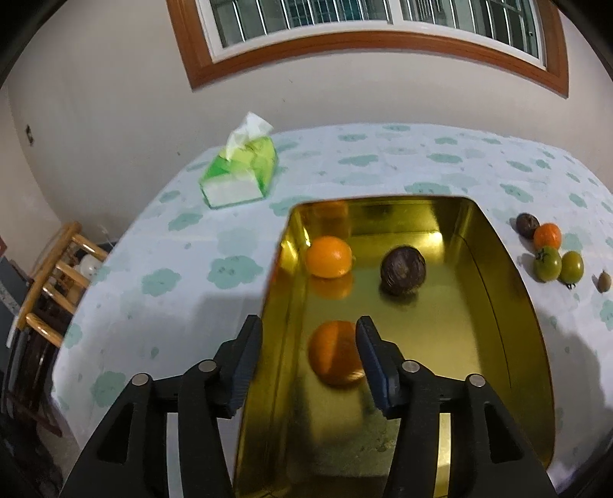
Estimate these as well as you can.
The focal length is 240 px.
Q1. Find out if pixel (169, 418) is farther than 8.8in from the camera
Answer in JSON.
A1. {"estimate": false}

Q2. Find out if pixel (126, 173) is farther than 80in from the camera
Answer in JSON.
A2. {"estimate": false}

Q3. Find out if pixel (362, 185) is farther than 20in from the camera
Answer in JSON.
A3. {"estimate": false}

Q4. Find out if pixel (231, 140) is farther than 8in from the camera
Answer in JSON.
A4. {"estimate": true}

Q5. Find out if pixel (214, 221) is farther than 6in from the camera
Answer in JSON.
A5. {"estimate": true}

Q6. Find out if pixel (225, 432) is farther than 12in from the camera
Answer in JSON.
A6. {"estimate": false}

